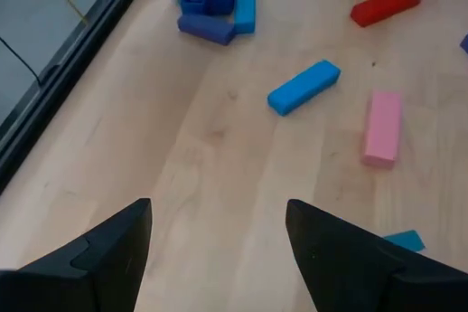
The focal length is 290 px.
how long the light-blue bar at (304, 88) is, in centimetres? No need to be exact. Roughly 8 cm.
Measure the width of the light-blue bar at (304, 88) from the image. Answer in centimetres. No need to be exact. Roughly 3 cm.
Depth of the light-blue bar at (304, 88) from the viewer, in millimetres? Roughly 290 mm.
